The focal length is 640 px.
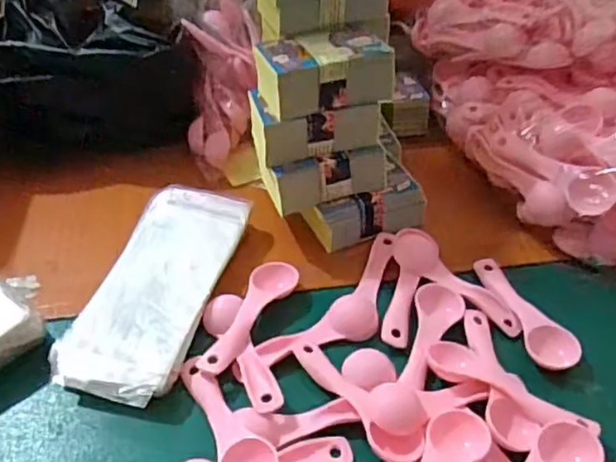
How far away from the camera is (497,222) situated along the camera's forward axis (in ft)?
1.852

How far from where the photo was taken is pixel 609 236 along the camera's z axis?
0.520m

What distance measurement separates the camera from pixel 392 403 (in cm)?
40.9

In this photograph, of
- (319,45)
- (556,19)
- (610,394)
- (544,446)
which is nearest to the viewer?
(544,446)

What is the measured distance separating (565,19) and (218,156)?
33.2cm

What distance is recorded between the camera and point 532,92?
1.877 ft

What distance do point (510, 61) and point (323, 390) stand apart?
1.194 ft

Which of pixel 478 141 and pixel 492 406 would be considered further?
pixel 478 141

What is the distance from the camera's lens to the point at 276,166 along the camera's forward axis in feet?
1.611

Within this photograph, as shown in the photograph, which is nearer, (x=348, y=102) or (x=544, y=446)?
(x=544, y=446)

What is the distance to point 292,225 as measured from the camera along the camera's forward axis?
1.837ft

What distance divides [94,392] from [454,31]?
46.0 cm

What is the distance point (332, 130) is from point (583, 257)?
0.761 ft

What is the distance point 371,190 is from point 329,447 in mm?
213

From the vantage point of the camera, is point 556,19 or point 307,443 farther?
point 556,19

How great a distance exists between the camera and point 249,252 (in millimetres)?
531

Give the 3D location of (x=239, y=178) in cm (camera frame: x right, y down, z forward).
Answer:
(-6.4, -4.9, 60.1)

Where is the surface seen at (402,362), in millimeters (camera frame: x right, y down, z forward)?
(67, 92, 452)

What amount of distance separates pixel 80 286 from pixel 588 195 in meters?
0.405

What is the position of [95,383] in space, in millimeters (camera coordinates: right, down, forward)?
(-139, 100, 417)

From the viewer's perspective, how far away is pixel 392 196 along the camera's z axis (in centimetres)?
54.3

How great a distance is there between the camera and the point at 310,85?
463 mm

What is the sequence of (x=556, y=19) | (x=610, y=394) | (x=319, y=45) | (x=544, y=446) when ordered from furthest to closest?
(x=556, y=19)
(x=319, y=45)
(x=610, y=394)
(x=544, y=446)
